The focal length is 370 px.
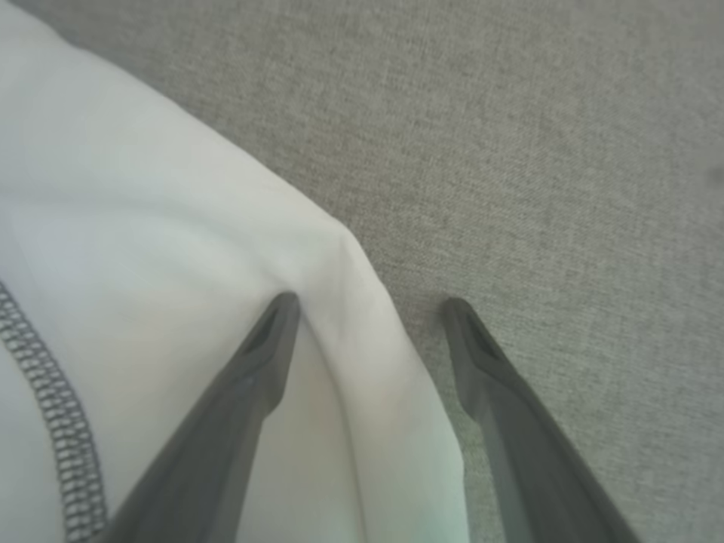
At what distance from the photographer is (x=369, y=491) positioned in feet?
0.309

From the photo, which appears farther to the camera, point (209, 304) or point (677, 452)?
point (677, 452)

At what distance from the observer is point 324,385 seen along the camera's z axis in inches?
3.78

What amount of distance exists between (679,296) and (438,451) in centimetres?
9.2

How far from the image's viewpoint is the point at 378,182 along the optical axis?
0.100 metres

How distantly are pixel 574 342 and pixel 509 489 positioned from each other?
59 mm

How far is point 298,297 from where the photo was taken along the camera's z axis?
9.6 centimetres

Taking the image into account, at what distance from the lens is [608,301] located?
11.2cm

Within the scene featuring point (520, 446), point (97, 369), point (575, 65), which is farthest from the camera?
point (575, 65)

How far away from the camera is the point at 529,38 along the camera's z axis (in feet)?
0.366

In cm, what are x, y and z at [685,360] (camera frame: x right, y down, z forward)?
(10.2, 2.8, 11.7)

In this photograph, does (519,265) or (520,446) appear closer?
(520,446)

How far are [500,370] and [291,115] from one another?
0.080m

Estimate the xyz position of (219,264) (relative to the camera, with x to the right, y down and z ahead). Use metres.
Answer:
(-0.036, -0.002, 0.093)

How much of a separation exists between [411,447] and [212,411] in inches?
2.03

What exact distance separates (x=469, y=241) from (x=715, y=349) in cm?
9.3

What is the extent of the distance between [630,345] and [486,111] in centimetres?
8.2

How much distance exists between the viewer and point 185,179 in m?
0.090

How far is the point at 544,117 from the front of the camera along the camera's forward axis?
0.363 ft

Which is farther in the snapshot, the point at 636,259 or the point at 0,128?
the point at 636,259

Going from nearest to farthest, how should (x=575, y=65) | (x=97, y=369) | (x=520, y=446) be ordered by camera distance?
(x=520, y=446) → (x=97, y=369) → (x=575, y=65)

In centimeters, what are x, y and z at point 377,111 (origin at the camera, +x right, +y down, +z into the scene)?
(0.4, -4.3, 10.1)

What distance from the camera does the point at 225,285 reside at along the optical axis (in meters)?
0.094
